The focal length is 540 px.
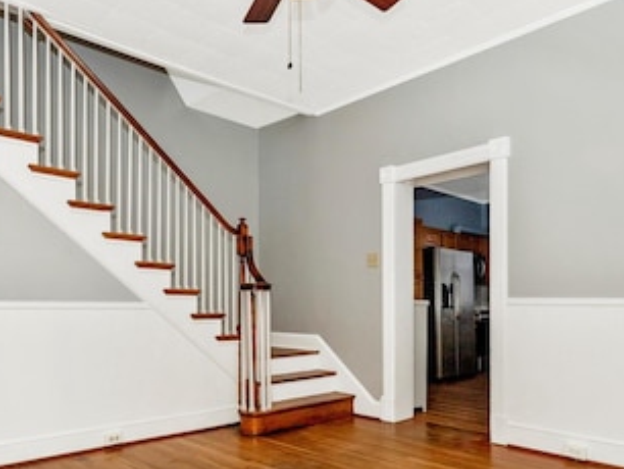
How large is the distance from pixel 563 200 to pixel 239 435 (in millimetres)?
2983

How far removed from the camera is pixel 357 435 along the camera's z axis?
4.16 metres

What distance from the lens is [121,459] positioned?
3.50 m

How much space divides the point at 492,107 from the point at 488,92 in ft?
0.40

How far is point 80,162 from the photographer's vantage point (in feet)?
15.6

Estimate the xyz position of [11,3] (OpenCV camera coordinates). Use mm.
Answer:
(-2039, -1528, 3782)

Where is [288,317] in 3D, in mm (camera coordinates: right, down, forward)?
(-266, 936, 5775)

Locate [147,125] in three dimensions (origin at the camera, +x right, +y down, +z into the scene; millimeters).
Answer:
(-1679, -1063, 5575)

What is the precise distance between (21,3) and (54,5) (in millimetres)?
213

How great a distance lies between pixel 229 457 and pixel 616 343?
8.73 feet

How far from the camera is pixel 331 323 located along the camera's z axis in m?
5.29

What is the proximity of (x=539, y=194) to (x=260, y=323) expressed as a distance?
2.33 m

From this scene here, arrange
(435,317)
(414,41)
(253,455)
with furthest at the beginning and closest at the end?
(435,317) → (414,41) → (253,455)

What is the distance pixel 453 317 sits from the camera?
282 inches

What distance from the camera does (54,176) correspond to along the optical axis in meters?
3.79

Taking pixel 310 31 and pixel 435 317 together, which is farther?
pixel 435 317

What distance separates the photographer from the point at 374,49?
4.37m

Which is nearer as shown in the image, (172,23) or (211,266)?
(172,23)

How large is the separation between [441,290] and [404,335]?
223 cm

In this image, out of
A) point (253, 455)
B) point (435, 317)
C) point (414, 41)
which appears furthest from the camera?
point (435, 317)

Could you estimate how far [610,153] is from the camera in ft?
11.8

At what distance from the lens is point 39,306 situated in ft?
11.9

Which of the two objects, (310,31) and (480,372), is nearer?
(310,31)
